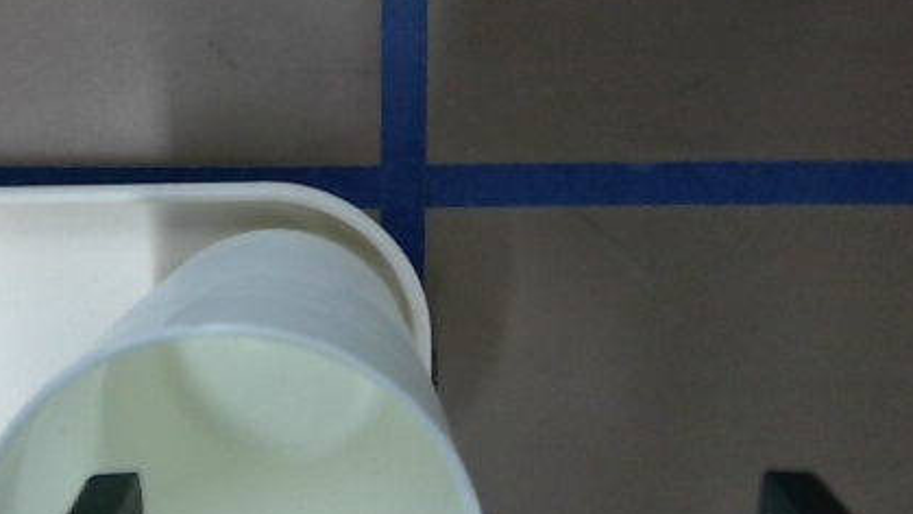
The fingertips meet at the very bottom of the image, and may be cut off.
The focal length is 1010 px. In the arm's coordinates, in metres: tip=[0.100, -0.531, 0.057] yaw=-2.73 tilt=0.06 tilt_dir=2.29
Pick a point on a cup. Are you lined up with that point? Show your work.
Cup: at (262, 393)
Where the gripper would land: (460, 492)
Gap right in the picture ≈ -0.039 m
Gap up in the picture ≈ -0.014 m, ignoring height (the point only appears above the landing spot because of the viewpoint)
Picture right, in the arm's axes = (cos(yaw), sin(yaw)) = (cos(-2.73), sin(-2.73)) = (-0.916, -0.400)
Picture up, in the arm's axes = (-sin(yaw), cos(yaw)) = (0.400, -0.916)
Move = gap right × picture right + gap up × picture up = -0.039 × (-0.916, -0.400) + (-0.014) × (0.400, -0.916) = (0.030, 0.028) m
Target = tip + move = (0.100, -0.531) + (0.030, 0.028) = (0.130, -0.503) m
Length of the move = √(0.030² + 0.028²) = 0.041 m
Lined up (within 0.02 m)? 0.041 ≥ 0.02, so no
